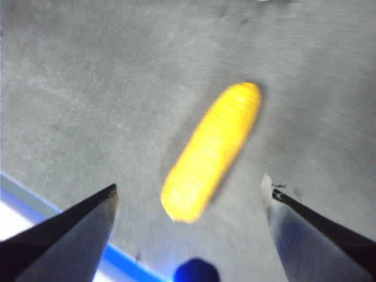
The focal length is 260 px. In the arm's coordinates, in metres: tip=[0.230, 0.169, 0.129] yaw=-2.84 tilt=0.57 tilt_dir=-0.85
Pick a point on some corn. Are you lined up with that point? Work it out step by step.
Corn: pixel (212, 152)
Going straight down, the gripper lands at: (223, 185)
Error right in the picture ≈ -0.004 m
Error up in the picture ≈ 0.027 m
Picture right, in the arm's axes = (cos(yaw), sin(yaw)) = (cos(-2.84), sin(-2.84)) = (-0.955, -0.297)
Picture up, in the arm's axes = (-sin(yaw), cos(yaw)) = (0.297, -0.955)
Move = error right * picture right + error up * picture up = -0.004 * (-0.955, -0.297) + 0.027 * (0.297, -0.955) = (0.012, -0.025) m
New position = tip + move = (0.230, 0.169) + (0.012, -0.025) = (0.242, 0.144) m
Distance to move = sqrt(0.012^2 + (-0.025)^2) = 0.028 m
Lined up (within 0.02 m)? 0.028 >= 0.02, so no
